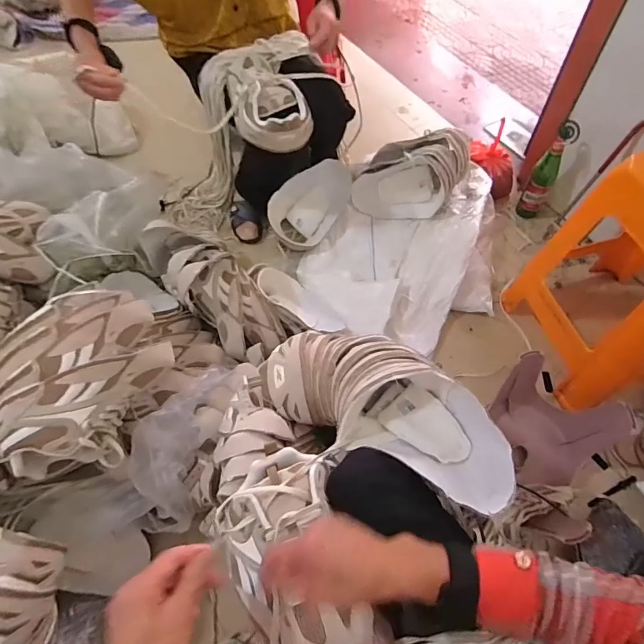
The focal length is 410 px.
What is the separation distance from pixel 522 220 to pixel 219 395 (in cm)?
109.5

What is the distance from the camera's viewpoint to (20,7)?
6.506ft

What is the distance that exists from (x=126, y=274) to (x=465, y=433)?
0.953 meters

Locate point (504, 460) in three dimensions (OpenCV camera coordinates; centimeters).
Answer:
(23.4, 17.7, 49.0)

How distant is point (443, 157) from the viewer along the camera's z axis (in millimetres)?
1048

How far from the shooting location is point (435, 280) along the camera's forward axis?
3.433 ft

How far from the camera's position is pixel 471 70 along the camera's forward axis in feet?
6.095

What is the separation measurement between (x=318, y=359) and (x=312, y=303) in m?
0.433

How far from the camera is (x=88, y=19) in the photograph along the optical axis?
0.884 metres

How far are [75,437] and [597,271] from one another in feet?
4.720

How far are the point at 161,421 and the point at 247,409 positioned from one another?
0.182m

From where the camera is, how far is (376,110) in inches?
64.46

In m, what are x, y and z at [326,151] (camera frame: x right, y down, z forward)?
(0.017, -0.448, 1.085)

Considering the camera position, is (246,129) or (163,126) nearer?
(246,129)

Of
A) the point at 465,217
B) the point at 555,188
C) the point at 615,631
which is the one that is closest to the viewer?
the point at 615,631

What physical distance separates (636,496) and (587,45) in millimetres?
1124

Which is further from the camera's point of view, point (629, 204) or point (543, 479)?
point (543, 479)

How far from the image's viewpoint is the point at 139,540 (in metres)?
0.811

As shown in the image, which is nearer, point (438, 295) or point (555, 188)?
point (438, 295)

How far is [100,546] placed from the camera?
791 millimetres

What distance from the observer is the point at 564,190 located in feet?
4.194

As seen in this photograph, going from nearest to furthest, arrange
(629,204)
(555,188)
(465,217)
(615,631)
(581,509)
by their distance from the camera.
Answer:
(615,631) < (629,204) < (581,509) < (465,217) < (555,188)

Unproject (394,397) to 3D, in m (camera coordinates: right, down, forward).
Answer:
(0.114, 0.115, 0.611)
